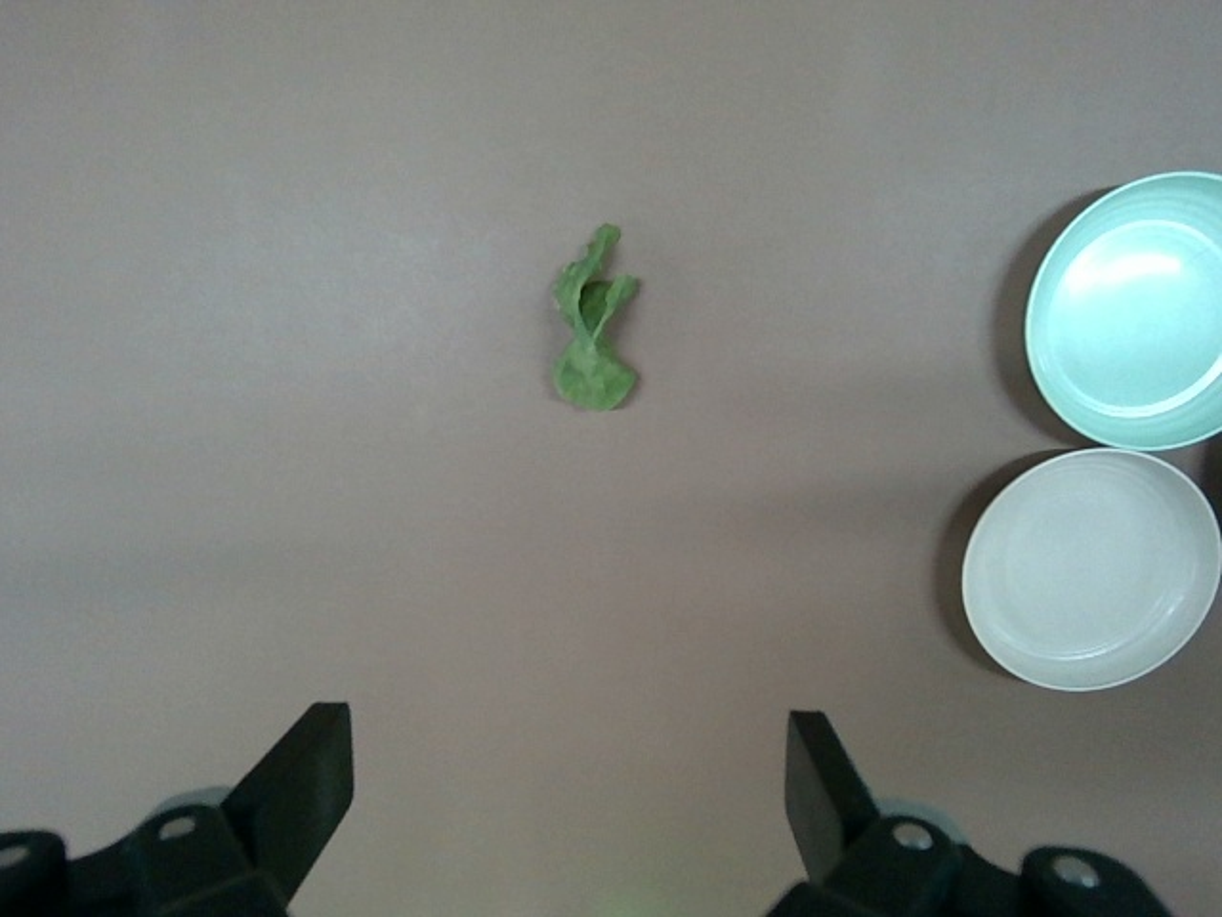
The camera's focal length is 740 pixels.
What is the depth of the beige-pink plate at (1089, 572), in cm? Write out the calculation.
Physical size ≈ 19.7 cm
Opposite edges: (1091, 449), (1091, 690)
Apparent size = 690 − 449 = 241 px
Distance from the camera = focal length × physical size / apparent size = 740 × 19.7 / 241 = 60.5 cm
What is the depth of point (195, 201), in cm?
55.4
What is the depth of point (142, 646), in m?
0.624
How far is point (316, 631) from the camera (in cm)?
61.8
